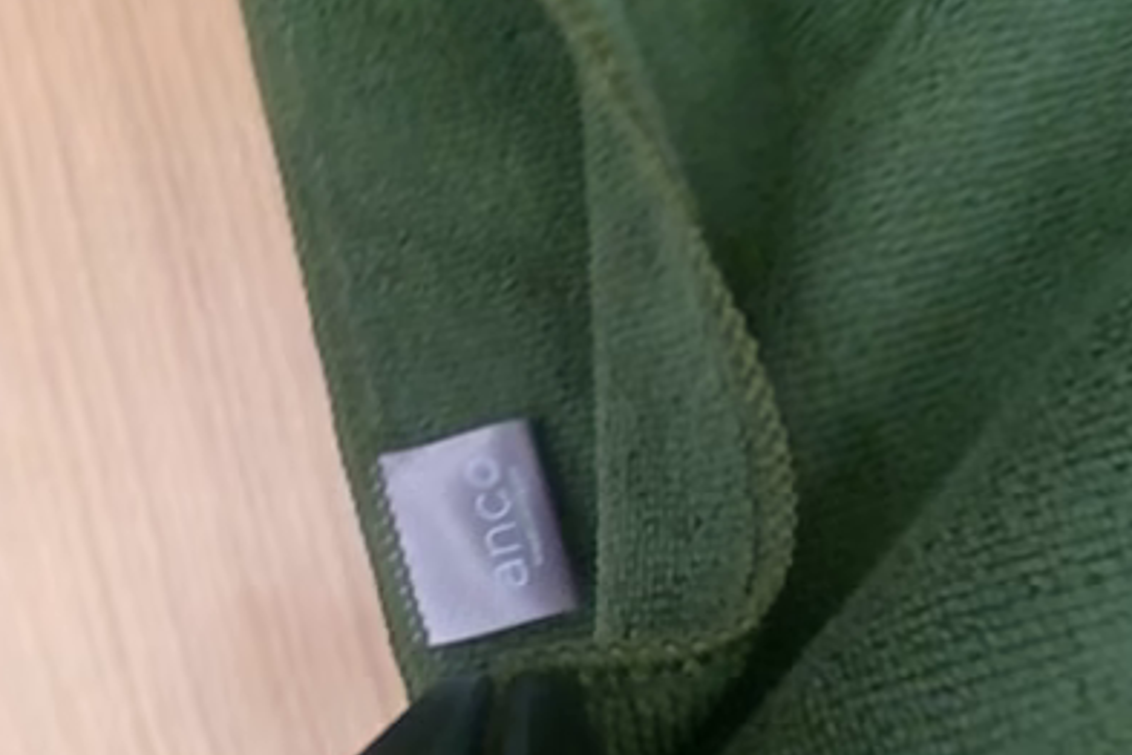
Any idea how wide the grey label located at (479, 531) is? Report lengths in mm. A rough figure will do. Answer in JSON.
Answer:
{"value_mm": 25}
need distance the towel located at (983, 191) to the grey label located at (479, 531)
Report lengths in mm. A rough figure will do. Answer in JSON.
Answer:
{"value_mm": 102}
